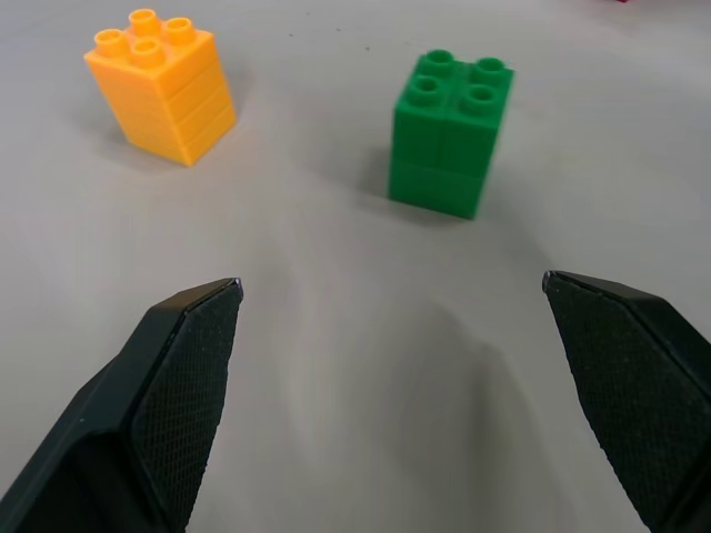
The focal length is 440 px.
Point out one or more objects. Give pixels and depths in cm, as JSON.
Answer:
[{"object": "green cube", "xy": [450, 133], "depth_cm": 13.2}, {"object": "yellow cube", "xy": [162, 96], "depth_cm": 15.1}]

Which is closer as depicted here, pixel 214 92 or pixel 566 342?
pixel 566 342

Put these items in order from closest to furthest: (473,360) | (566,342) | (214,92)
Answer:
(566,342) < (473,360) < (214,92)

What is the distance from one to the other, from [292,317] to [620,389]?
8.6 centimetres

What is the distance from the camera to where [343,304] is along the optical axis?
0.437 feet

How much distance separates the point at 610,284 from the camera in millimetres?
85

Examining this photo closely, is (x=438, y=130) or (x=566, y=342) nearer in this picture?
(x=566, y=342)

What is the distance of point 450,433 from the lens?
111 mm

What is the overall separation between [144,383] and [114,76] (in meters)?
0.14

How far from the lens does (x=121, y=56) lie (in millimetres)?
152

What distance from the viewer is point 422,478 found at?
10.5 centimetres

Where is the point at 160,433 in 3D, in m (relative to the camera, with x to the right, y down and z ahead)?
(-0.027, 0.023, 0.061)

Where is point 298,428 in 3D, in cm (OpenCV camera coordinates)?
(-1.4, 4.1, 11.1)

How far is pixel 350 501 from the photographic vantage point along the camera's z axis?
0.10 metres

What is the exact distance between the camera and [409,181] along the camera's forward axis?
0.482 ft

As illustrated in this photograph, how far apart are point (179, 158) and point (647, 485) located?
17.7 cm

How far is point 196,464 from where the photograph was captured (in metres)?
0.07

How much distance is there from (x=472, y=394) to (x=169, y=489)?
0.259 ft
